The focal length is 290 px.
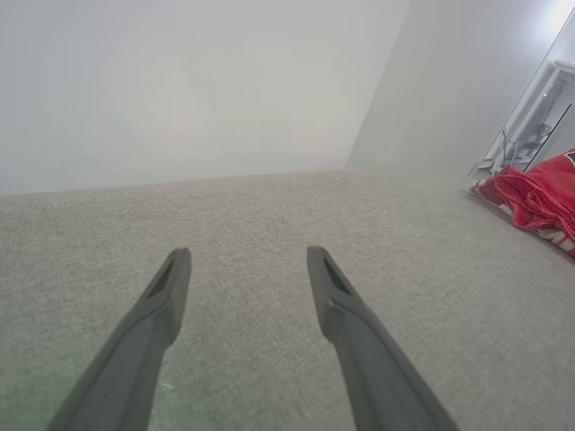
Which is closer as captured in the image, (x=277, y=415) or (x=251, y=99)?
(x=277, y=415)

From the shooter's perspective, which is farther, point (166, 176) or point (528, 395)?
point (166, 176)

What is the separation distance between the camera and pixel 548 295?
219 mm

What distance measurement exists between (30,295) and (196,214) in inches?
3.92

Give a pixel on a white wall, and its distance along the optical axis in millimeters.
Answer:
[110,90], 317 millimeters

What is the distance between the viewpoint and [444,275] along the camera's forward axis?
0.664 ft

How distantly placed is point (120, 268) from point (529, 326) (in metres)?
0.235

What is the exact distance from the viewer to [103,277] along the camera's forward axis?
0.443ft

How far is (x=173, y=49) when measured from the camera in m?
0.336

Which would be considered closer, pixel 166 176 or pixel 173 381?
pixel 173 381

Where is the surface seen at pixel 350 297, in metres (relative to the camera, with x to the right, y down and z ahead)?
(0.017, 0.022, 0.082)

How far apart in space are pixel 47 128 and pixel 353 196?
34.0 cm

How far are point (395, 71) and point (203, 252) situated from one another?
0.706m

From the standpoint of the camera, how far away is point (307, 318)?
14.5 cm

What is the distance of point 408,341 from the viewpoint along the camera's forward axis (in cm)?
15.1

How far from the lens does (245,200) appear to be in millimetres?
221

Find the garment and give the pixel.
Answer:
(571,198)

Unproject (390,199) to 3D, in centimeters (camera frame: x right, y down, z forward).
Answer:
(9.5, -1.5, 28.5)

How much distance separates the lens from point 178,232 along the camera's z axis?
17.5cm
